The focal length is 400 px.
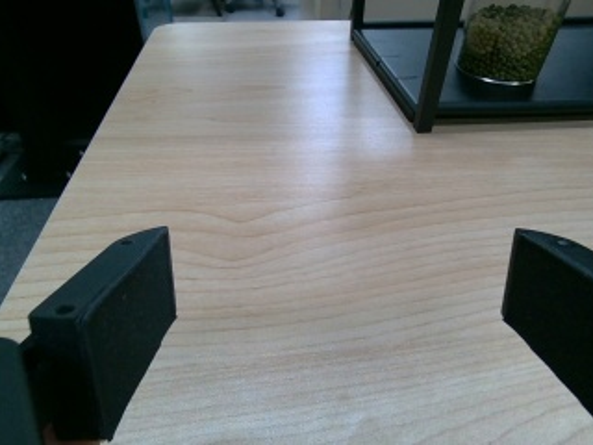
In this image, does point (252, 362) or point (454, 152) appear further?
point (454, 152)

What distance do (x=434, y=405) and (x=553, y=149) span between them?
19.6 centimetres

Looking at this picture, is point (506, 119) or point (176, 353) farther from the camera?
point (506, 119)

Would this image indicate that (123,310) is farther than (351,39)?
No

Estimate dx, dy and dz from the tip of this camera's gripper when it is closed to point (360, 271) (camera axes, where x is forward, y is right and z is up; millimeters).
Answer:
(55, 16, -13)

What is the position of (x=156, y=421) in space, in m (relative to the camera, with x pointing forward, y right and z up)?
(0.122, -0.043, -0.061)

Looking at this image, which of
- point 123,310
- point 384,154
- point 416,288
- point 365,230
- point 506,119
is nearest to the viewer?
point 123,310

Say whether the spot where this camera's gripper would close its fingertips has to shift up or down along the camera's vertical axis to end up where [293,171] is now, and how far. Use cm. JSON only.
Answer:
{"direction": "up", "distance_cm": 3.6}

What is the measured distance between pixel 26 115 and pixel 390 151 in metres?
1.272

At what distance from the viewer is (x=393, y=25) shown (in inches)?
15.73

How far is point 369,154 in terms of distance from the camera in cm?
23.9

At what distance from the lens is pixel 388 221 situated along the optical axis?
0.632 ft

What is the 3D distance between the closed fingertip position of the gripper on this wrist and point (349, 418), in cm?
5.4

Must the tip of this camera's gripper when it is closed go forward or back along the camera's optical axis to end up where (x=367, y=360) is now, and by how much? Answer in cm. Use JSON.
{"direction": "forward", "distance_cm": 2.4}

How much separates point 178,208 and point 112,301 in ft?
0.448

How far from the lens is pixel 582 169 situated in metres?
0.229

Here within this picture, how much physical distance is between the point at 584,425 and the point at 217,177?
18.6cm

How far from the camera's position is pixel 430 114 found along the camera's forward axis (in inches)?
9.91

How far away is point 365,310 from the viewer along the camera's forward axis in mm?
153

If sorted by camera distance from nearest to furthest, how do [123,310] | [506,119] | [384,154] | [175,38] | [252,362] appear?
[123,310]
[252,362]
[384,154]
[506,119]
[175,38]

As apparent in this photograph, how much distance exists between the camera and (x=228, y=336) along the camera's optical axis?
0.145 metres

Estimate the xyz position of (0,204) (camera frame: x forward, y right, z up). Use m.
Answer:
(1.199, -0.879, 0.052)

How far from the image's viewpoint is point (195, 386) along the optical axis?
13.1 cm

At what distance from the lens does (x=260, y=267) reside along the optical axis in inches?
6.70

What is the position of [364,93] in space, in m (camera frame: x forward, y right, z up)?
(0.306, 0.052, 0.098)

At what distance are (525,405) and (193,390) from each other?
106 mm

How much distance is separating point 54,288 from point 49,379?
0.114m
